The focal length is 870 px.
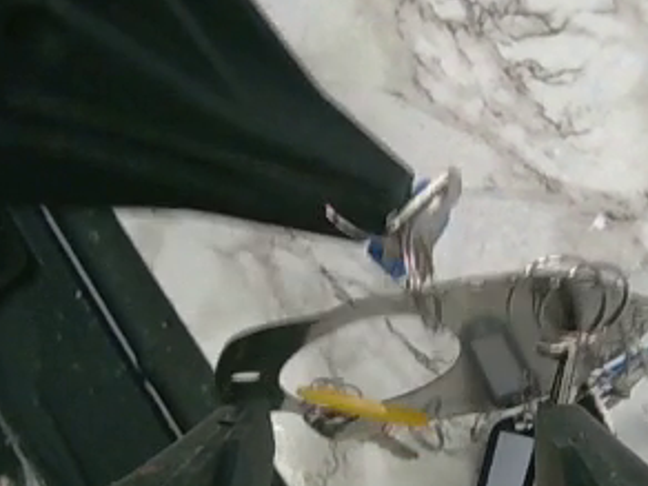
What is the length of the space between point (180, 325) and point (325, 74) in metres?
0.14

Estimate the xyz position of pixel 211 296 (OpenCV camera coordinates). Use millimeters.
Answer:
(-51, 25, 413)

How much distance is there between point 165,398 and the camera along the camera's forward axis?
15.92 inches

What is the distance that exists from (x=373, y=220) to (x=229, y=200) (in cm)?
3.0

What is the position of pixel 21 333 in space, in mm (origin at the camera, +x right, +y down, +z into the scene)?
(-144, 44, 435)

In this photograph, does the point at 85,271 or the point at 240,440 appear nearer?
the point at 240,440

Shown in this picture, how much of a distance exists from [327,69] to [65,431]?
0.695 ft

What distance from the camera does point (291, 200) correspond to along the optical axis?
0.564ft

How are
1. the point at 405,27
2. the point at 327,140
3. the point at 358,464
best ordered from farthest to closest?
the point at 405,27 → the point at 358,464 → the point at 327,140

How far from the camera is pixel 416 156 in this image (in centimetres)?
40.8

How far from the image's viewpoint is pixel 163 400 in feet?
1.33

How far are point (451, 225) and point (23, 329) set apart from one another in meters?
0.21

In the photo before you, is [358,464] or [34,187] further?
[358,464]

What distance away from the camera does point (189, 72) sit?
0.548ft

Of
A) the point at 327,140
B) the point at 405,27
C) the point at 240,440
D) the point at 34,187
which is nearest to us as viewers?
the point at 240,440

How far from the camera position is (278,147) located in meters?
0.17

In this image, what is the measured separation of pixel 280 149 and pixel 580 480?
88 mm

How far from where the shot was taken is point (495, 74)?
41.1cm

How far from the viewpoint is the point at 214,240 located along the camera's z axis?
1.388ft

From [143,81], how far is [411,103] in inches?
11.06

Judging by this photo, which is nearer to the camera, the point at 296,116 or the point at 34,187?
the point at 34,187

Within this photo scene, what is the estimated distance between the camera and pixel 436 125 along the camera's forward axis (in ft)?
1.35

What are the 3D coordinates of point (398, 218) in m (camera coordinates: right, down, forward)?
(0.016, -0.005, 0.183)
